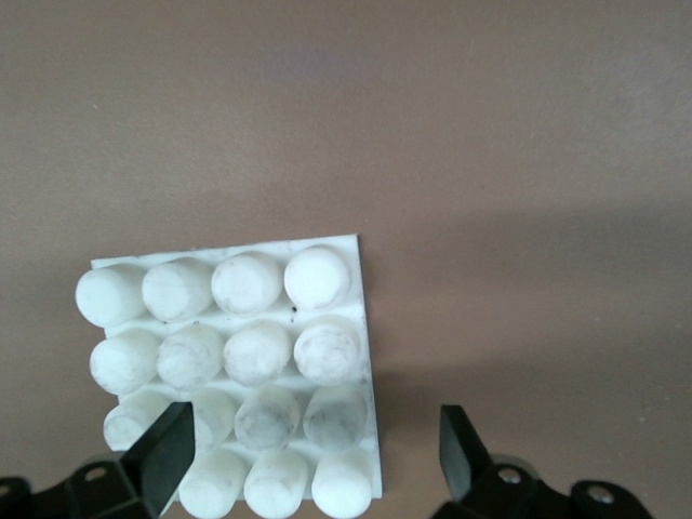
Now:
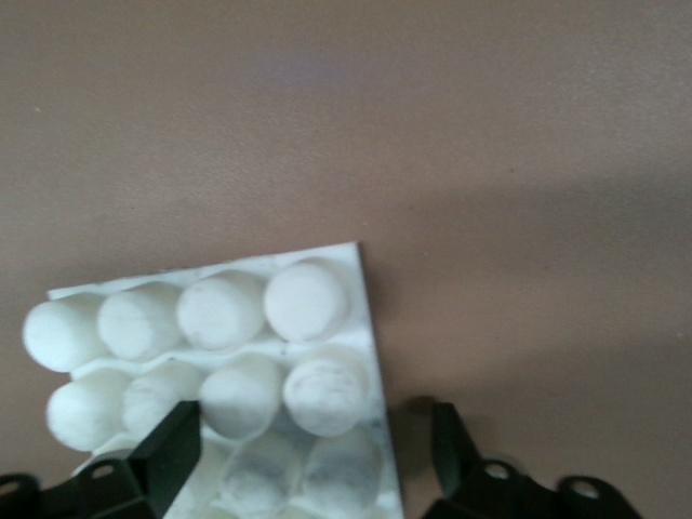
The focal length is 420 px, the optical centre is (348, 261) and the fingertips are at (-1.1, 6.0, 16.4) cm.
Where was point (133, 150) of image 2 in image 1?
[175, 146]
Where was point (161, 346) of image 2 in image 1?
[196, 309]
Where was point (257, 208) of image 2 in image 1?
[279, 202]
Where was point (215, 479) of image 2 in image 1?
[232, 419]
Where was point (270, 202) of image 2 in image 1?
[290, 198]
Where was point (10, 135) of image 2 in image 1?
[67, 125]
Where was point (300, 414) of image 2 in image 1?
[307, 366]
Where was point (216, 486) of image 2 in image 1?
[233, 424]
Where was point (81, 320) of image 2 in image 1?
[128, 285]
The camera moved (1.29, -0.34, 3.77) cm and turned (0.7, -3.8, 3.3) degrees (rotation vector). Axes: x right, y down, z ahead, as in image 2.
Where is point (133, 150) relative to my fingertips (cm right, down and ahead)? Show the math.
Same point in image 1: (175, 146)
Lens distortion: small
Without the rotation = (175, 146) rotated by (-0.7, 3.8, -3.3) degrees = (201, 163)
Shift in x = 201 - 133 = 68 px
Pixels from centre = 201 - 348 = -147 px
Depth = (focal length × move right - pixels from centre × move ahead) / shift = (420 × 1.29 - (-147) × 3.77) / 68 = (541.8 - (-554.19)) / 68 = 1095.99 / 68 = 16.1 cm
Right of the camera = (x - centre x) × depth / focal length = (133 - 348) × 16.1 / 420 = -8.2 cm
Down from the camera = (y - centre y) × depth / focal length = (150 - 261) × 16.1 / 420 = -4.3 cm
From the fingertips = (right, down, depth) - fingertips = (-8.2, -4.3, 16.1) - (-1.1, 6.0, 16.4) = (-7.1, -10.3, -0.3) cm
Would the fingertips close on that exact spot? no
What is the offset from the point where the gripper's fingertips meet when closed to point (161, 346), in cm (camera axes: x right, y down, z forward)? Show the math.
Same point in image 1: (196, 309)
Lens distortion: small
Without the rotation = (196, 309) rotated by (-0.7, 3.8, -3.3) degrees = (230, 321)
Shift in x = 230 - 161 = 69 px
Pixels from centre = 230 - 348 = -118 px
Depth = (focal length × move right - pixels from centre × move ahead) / shift = (420 × 1.29 - (-118) × 3.77) / 69 = (541.8 - (-444.86)) / 69 = 986.66 / 69 = 14.3 cm
Right of the camera = (x - centre x) × depth / focal length = (161 - 348) × 14.3 / 420 = -6.4 cm
Down from the camera = (y - centre y) × depth / focal length = (346 - 261) × 14.3 / 420 = 2.9 cm
From the fingertips = (right, down, depth) - fingertips = (-6.4, 2.9, 14.3) - (-1.1, 6.0, 16.4) = (-5.3, -3.1, -2.1) cm
Would the fingertips close on that exact spot? no
